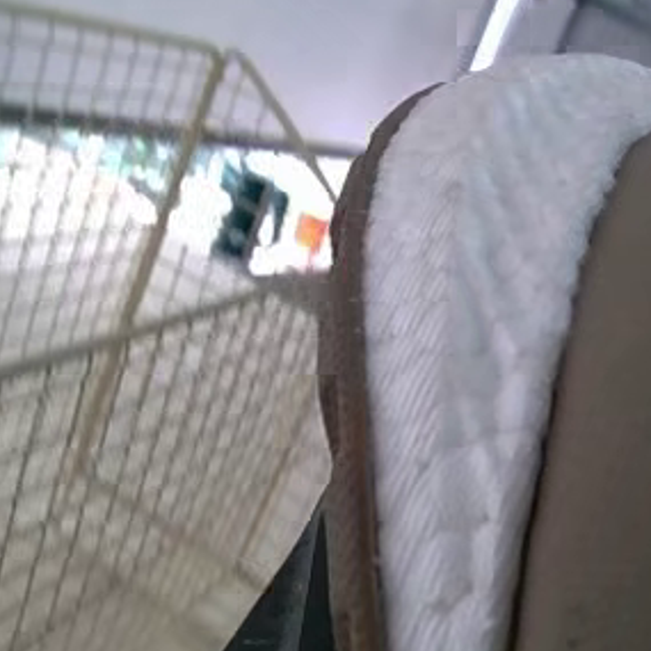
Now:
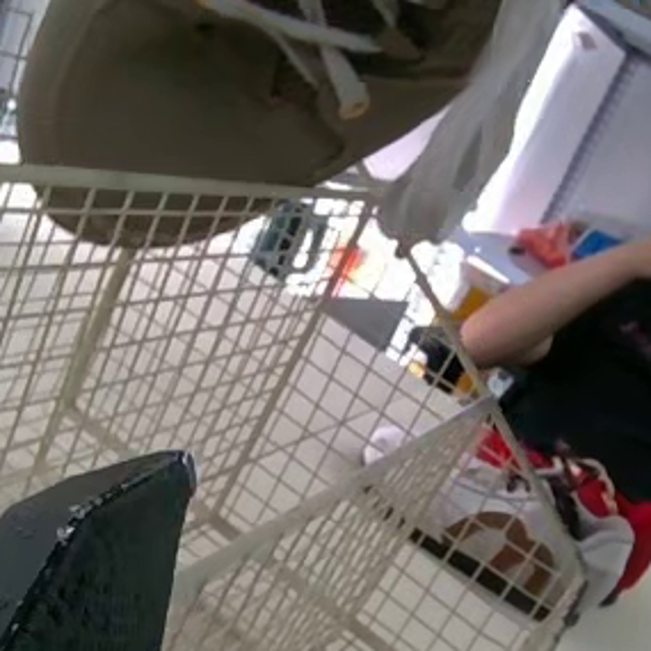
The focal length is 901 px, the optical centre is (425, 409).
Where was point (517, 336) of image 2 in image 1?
hidden
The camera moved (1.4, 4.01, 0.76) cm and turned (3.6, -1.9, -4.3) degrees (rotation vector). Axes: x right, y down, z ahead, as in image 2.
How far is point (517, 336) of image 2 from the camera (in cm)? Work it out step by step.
Same point in image 1: hidden, so can't triangulate
Depth by eye ≈ 108.3 cm
